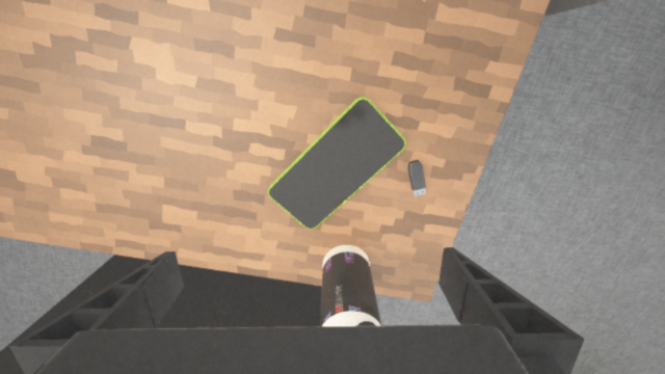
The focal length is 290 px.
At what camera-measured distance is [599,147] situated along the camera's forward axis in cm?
119.0

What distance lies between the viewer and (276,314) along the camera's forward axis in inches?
30.40

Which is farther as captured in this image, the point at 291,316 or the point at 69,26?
the point at 291,316

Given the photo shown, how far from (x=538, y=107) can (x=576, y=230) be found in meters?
0.622

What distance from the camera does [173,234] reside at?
0.372 metres

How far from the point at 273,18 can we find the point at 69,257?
1681 millimetres

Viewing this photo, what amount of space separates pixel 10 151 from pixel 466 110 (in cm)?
51.0

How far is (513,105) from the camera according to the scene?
1.130m

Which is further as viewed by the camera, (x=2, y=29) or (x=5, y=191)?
(x=5, y=191)

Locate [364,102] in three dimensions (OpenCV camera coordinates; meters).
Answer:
(0.033, -0.088, 0.306)

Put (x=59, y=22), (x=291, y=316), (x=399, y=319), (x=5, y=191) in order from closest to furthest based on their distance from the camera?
(x=59, y=22) < (x=5, y=191) < (x=291, y=316) < (x=399, y=319)

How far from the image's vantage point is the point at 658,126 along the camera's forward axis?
116.0 centimetres

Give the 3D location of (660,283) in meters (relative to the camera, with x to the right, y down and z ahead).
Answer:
(1.609, 0.472, 1.442)

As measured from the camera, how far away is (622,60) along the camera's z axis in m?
1.072

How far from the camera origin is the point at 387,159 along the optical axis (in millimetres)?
328

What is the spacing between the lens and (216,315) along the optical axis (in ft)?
2.406
